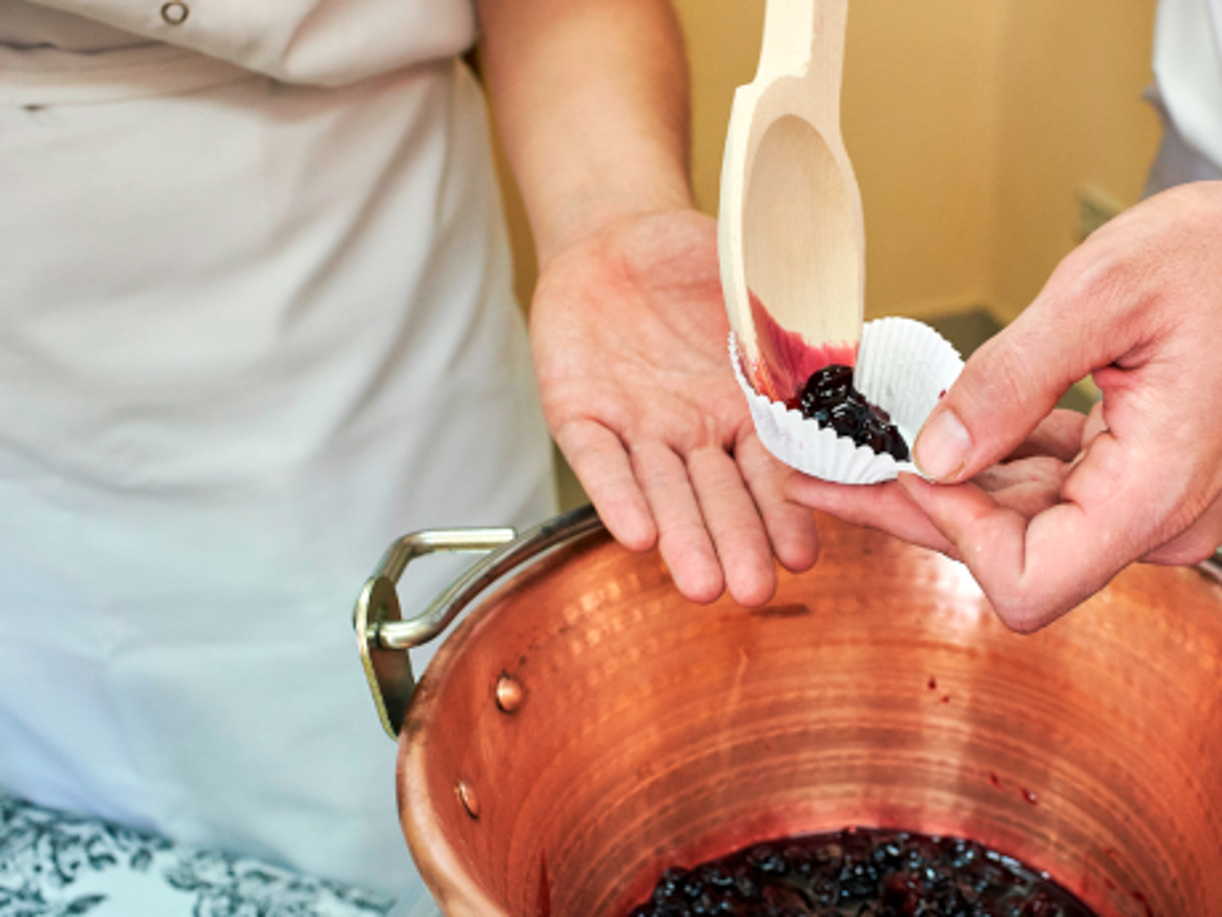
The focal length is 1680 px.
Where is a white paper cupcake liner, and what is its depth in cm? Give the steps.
Pixel: (883, 384)
Opposite edges: (771, 453), (955, 349)
Size in pixels = √((955 - 771)² + (453 - 349)²) = 211 px
Real size ≈ 5.9 cm
Depth = focal length × real size / size in pixels = 1680 × 5.9 / 211 = 47.0 cm
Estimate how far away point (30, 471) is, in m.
0.557
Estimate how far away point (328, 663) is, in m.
0.607
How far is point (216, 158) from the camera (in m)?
0.530
